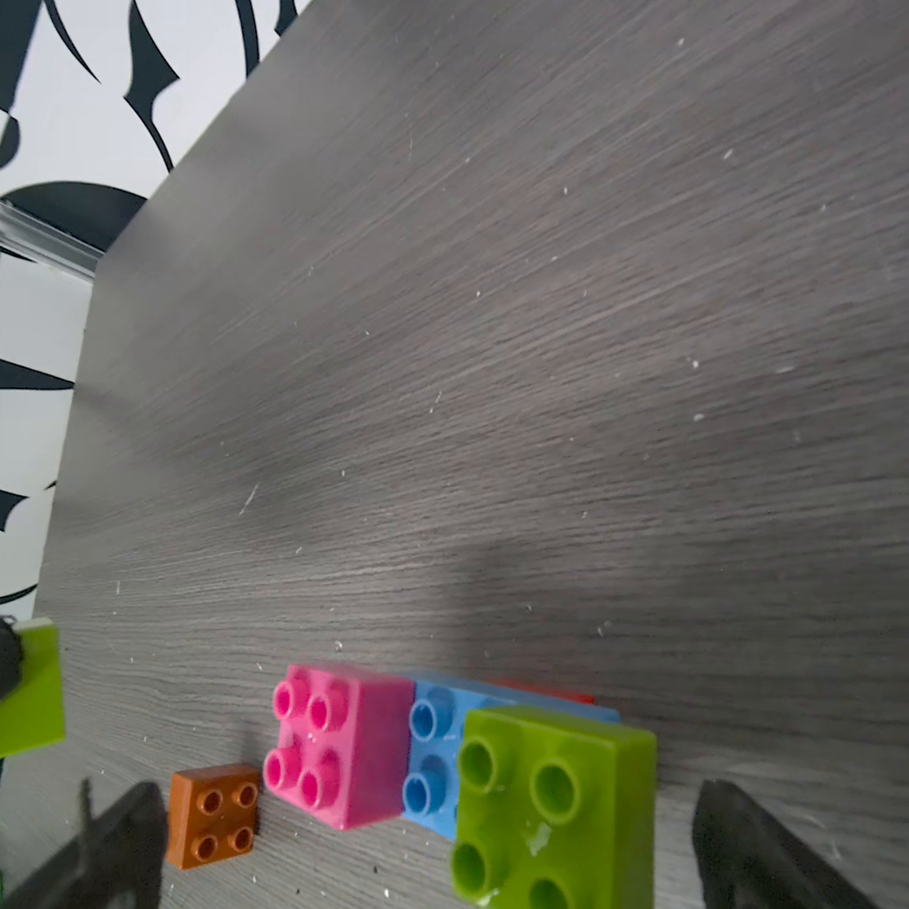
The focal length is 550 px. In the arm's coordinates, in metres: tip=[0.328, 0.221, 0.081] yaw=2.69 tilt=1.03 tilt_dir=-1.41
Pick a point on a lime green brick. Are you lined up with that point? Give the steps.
Lime green brick: at (552, 853)
Where the gripper would land if it went straight down: (480, 802)
Error right in the image ~ 0.013 m
Error up in the image ~ -0.006 m
Image right, in the arm's axes = (cos(yaw), sin(yaw)) = (cos(2.69), sin(2.69)) = (-0.900, 0.436)
Image up, in the arm's axes = (-sin(yaw), cos(yaw)) = (-0.436, -0.900)
Move = error right * image right + error up * image up = 0.013 * (-0.900, 0.436) + (-0.006) * (-0.436, -0.900) = (-0.009, 0.011) m
New position = tip + move = (0.328, 0.221) + (-0.009, 0.011) = (0.319, 0.232) m
Length of the move = sqrt((-0.009)**2 + 0.011**2) = 0.014 m
Lined up (within 0.02 m)? 0.014 < 0.02, so yes
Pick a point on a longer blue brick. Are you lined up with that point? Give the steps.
Longer blue brick: at (449, 696)
Where the gripper would land if it went straight down: (480, 802)
Error right in the image ~ -0.020 m
Error up in the image ~ 0.017 m
Image right, in the arm's axes = (cos(yaw), sin(yaw)) = (cos(2.69), sin(2.69)) = (-0.900, 0.436)
Image up, in the arm's axes = (-sin(yaw), cos(yaw)) = (-0.436, -0.900)
Move = error right * image right + error up * image up = -0.020 * (-0.900, 0.436) + 0.017 * (-0.436, -0.900) = (0.011, -0.024) m
New position = tip + move = (0.328, 0.221) + (0.011, -0.024) = (0.339, 0.197) m
Length of the move = sqrt(0.011**2 + (-0.024)**2) = 0.026 m
Lined up (within 0.02 m)? 0.026 >= 0.02, so no
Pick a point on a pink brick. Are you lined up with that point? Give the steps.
Pink brick: at (334, 767)
Where the gripper would land if it went straight down: (480, 802)
Error right in the image ~ -0.045 m
Error up in the image ~ 0.001 m
Image right, in the arm's axes = (cos(yaw), sin(yaw)) = (cos(2.69), sin(2.69)) = (-0.900, 0.436)
Image up, in the arm's axes = (-sin(yaw), cos(yaw)) = (-0.436, -0.900)
Move = error right * image right + error up * image up = -0.045 * (-0.900, 0.436) + 0.001 * (-0.436, -0.900) = (0.040, -0.021) m
New position = tip + move = (0.328, 0.221) + (0.040, -0.021) = (0.368, 0.200) m
Length of the move = sqrt(0.040**2 + (-0.021)**2) = 0.045 m
Lined up (within 0.02 m)? 0.045 >= 0.02, so no
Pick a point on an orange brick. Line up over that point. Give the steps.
Orange brick: at (214, 794)
Where the gripper would land if it went straight down: (480, 802)
Error right in the image ~ -0.181 m
Error up in the image ~ -0.023 m
Image right, in the arm's axes = (cos(yaw), sin(yaw)) = (cos(2.69), sin(2.69)) = (-0.900, 0.436)
Image up, in the arm's axes = (-sin(yaw), cos(yaw)) = (-0.436, -0.900)
Move = error right * image right + error up * image up = -0.181 * (-0.900, 0.436) + (-0.023) * (-0.436, -0.900) = (0.173, -0.058) m
New position = tip + move = (0.328, 0.221) + (0.173, -0.058) = (0.501, 0.163) m
Length of the move = sqrt(0.173**2 + (-0.058)**2) = 0.182 m
Lined up to begin with (within 0.02 m)? 0.182 >= 0.02, so no
